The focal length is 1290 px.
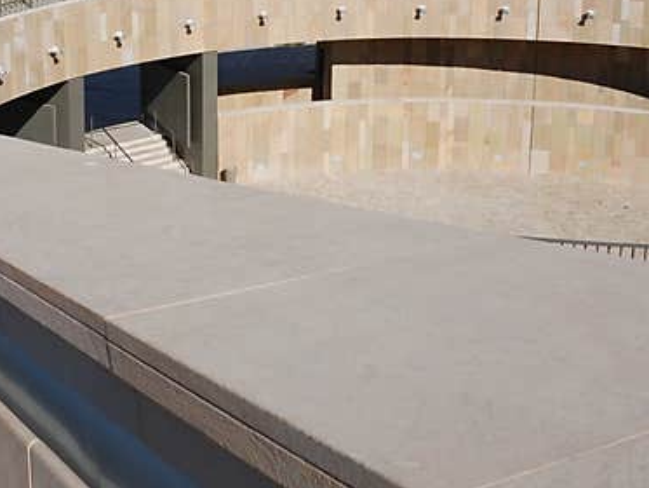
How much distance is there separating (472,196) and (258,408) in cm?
3145

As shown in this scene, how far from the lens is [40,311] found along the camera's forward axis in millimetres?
3356

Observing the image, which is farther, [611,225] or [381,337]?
[611,225]

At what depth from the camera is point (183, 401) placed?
2709mm

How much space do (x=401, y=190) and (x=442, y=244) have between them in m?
30.6

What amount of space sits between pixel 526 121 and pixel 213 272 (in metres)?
33.0

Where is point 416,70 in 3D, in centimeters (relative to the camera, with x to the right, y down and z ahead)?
(256, -482, 3614)

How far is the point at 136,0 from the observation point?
96.0 ft

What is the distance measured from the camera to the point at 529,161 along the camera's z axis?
36012 millimetres

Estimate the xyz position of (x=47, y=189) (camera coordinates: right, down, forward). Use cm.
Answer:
(-99, -19, 455)

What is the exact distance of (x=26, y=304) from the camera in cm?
344

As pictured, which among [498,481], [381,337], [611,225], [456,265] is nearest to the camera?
[498,481]

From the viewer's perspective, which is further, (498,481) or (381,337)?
(381,337)

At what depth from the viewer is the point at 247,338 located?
2.84 meters

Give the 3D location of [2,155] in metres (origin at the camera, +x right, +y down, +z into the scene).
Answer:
(-1.34, -0.36, 5.25)

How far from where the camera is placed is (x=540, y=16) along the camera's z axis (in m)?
33.9

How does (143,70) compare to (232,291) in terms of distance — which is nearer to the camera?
(232,291)

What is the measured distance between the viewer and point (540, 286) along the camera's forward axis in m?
3.25

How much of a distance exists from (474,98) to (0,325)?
3288 centimetres

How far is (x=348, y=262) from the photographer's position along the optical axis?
350 centimetres

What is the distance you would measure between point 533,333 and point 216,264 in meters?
0.95

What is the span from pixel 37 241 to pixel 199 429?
1.28m

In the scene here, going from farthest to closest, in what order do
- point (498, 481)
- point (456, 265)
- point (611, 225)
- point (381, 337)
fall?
point (611, 225)
point (456, 265)
point (381, 337)
point (498, 481)
